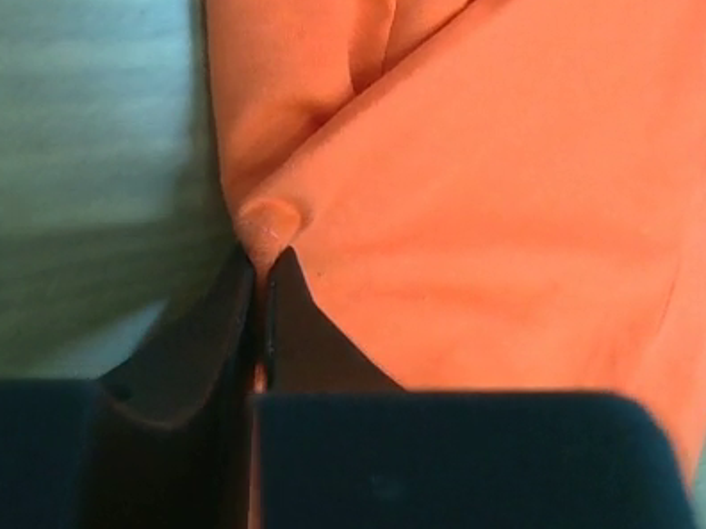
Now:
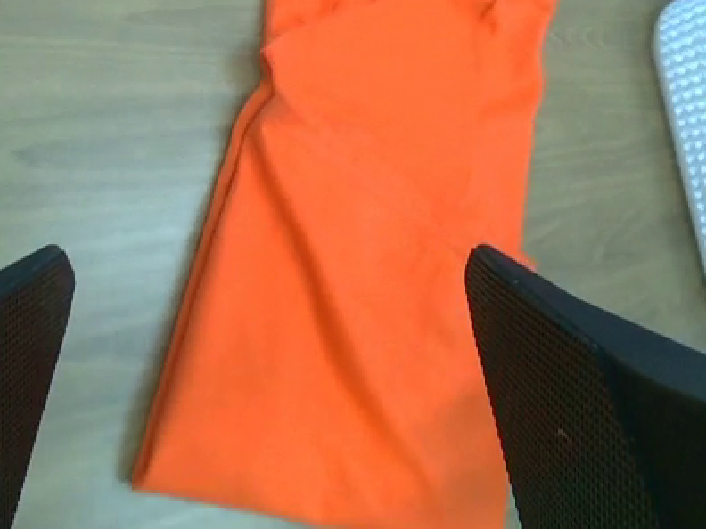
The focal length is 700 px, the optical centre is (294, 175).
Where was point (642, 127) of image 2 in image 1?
out of view
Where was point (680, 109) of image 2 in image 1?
out of view
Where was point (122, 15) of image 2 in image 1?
out of view
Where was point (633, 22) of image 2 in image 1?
out of view
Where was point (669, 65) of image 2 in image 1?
out of view
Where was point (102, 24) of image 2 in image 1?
out of view
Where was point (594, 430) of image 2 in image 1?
on the gripper
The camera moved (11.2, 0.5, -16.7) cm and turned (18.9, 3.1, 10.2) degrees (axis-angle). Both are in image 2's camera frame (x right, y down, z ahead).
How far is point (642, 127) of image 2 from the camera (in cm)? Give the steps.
Same point in image 1: out of view, so can't triangulate
Depth by eye ~ 61.8 cm
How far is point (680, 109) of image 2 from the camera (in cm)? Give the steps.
Same point in image 1: out of view, so can't triangulate
Depth by eye ~ 61.3 cm
